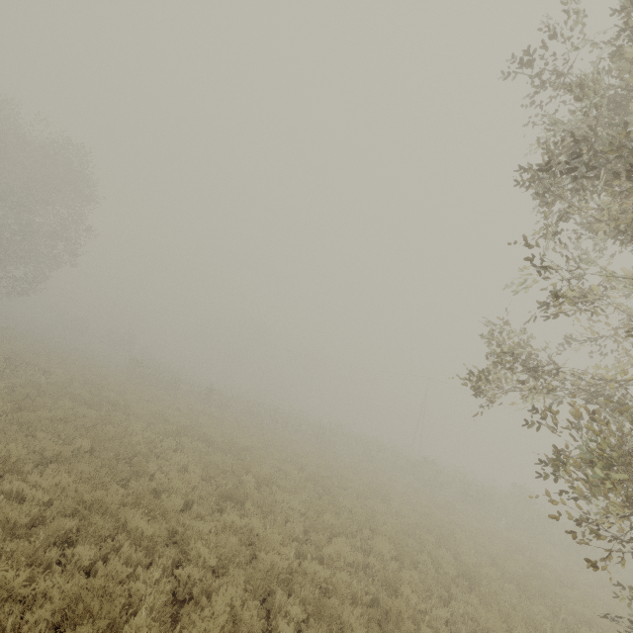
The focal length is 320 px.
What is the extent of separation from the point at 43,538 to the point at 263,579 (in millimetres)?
3751

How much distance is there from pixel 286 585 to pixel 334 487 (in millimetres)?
7339

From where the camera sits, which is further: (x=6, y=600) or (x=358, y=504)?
(x=358, y=504)

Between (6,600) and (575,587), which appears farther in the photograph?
(575,587)

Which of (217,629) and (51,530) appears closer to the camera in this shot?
(217,629)

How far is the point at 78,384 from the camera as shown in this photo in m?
16.2

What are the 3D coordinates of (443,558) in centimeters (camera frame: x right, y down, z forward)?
(413, 786, 1029)

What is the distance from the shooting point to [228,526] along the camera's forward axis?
24.7 feet

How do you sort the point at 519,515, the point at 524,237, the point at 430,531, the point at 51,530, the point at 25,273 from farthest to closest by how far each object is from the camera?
the point at 25,273
the point at 519,515
the point at 430,531
the point at 51,530
the point at 524,237

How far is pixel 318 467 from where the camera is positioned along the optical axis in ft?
56.2

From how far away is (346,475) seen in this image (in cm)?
1725

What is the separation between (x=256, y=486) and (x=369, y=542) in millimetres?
4291

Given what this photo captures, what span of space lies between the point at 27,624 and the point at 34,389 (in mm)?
11898

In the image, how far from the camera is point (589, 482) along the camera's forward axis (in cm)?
436

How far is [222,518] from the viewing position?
7.84 meters

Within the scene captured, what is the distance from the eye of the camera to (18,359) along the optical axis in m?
17.3

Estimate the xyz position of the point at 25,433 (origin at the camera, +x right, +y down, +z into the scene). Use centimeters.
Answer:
(-786, 316, 854)

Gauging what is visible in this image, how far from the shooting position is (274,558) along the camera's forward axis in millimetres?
6340

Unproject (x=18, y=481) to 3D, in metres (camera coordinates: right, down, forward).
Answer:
(-5.97, 3.30, 6.34)

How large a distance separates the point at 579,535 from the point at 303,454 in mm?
17957

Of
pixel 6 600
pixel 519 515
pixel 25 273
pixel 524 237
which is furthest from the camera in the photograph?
pixel 25 273

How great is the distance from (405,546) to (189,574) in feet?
25.0

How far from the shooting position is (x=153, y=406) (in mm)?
17547
